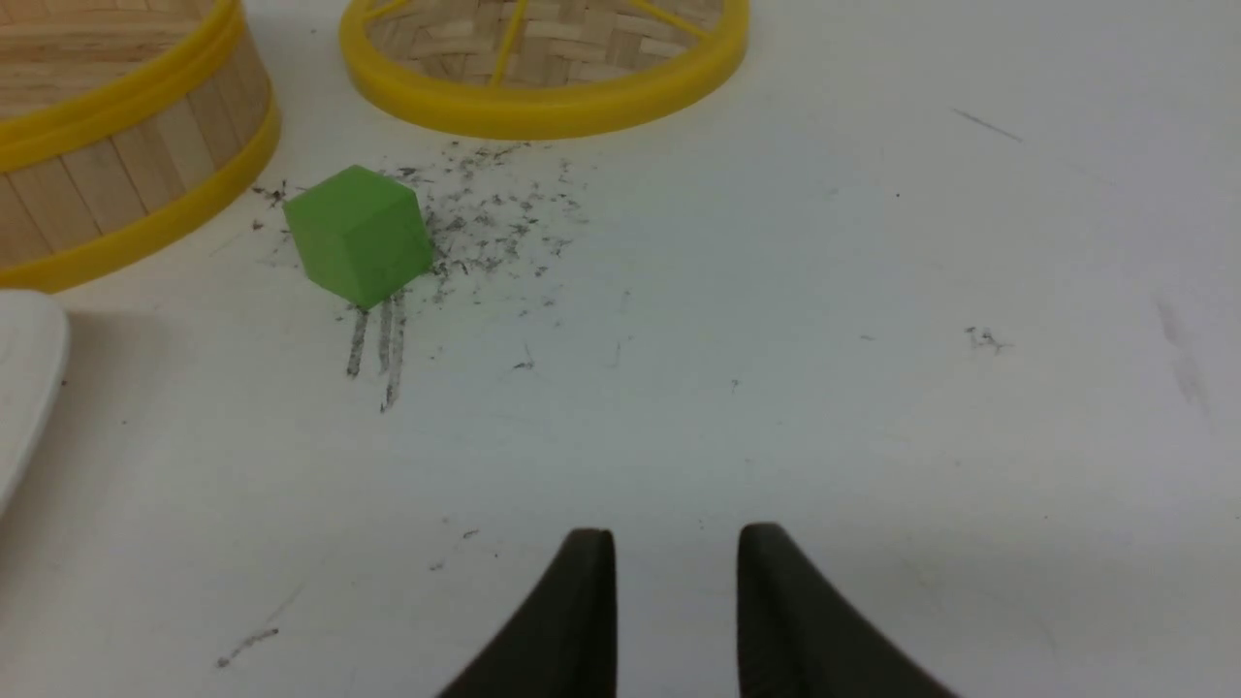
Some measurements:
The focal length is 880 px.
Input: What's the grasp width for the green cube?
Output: 0.051 m.
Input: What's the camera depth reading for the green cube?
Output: 0.316 m.
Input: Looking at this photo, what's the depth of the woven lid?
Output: 0.430 m.
